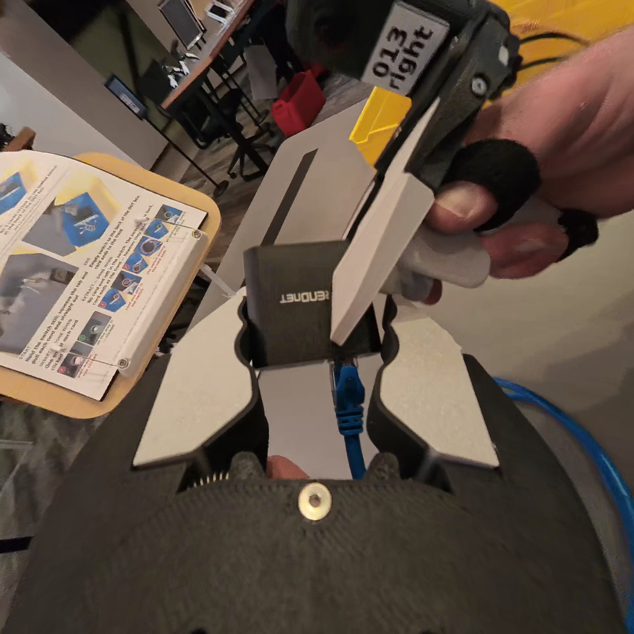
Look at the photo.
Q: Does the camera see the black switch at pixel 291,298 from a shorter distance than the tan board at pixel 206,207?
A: yes
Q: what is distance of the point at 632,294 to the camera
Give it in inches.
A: approximately 8.9 inches
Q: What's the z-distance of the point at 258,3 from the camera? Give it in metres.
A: approximately 2.084 metres
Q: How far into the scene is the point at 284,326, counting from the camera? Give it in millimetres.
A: approximately 105 millimetres
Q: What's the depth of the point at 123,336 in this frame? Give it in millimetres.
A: approximately 334 millimetres
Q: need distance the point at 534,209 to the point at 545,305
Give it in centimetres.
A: approximately 17.5 centimetres
